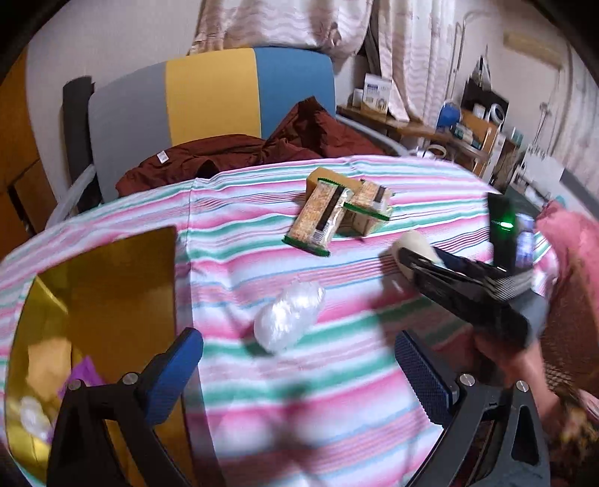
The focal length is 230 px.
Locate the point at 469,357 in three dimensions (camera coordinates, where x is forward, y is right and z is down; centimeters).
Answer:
(18.4, 18.8, 10.4)

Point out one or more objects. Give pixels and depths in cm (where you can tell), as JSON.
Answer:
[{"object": "dark red garment", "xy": [232, 154], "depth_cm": 78.9}, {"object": "crumpled clear plastic bag", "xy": [288, 318]}, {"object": "chair", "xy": [210, 97], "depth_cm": 68.4}, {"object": "gold tin", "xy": [112, 285], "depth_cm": 22.8}]

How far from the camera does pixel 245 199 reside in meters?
0.359

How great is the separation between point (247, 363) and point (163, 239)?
0.165 m

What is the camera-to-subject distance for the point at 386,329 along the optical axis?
0.212m

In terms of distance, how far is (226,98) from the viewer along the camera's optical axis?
2.333ft

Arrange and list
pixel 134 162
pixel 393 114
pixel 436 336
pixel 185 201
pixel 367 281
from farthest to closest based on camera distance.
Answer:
pixel 393 114
pixel 134 162
pixel 185 201
pixel 367 281
pixel 436 336

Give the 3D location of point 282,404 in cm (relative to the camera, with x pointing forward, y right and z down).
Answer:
(16.1, -1.2, 11.5)

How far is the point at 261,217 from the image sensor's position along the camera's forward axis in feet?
1.064

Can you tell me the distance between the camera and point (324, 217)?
28.1cm

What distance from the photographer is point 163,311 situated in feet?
0.699

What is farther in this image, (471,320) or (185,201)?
(185,201)

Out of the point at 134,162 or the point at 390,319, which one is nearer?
the point at 390,319

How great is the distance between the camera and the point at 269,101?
2.564 feet

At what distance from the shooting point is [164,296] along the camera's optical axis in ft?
0.742

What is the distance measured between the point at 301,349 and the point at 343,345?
3.9 cm

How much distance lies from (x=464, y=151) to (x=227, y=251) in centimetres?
185.7

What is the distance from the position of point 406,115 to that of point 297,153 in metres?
0.978
